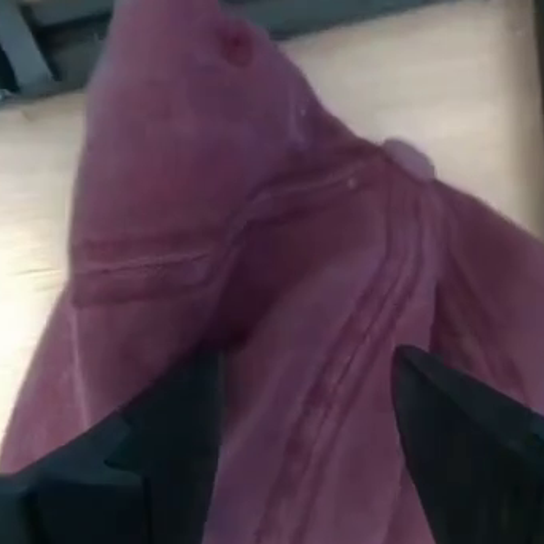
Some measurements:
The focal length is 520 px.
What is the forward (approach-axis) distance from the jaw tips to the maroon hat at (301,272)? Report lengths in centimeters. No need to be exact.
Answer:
Approximately 3 centimeters.
